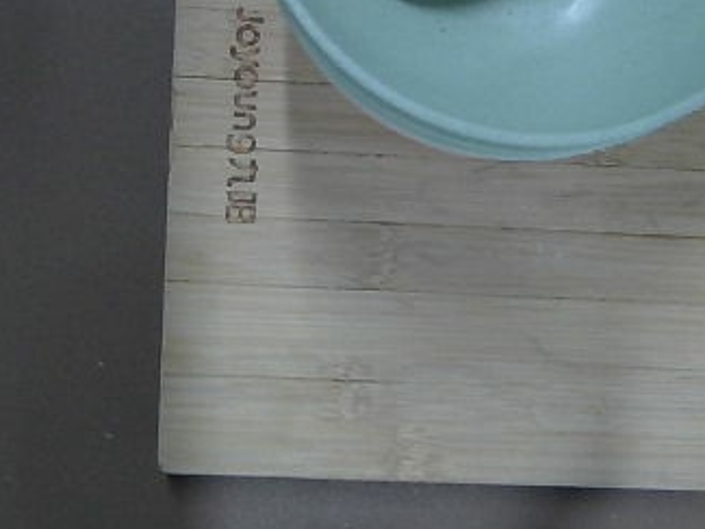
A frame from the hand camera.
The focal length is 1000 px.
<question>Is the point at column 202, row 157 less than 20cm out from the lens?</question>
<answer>no</answer>
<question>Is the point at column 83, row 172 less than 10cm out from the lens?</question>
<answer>no</answer>
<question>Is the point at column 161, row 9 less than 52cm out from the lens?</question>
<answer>yes</answer>
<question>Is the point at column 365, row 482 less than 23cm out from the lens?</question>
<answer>no</answer>
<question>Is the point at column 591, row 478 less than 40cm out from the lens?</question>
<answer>yes</answer>
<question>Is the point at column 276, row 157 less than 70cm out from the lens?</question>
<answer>yes</answer>
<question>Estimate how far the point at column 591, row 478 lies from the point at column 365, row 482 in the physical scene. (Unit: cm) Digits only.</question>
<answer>7.7</answer>
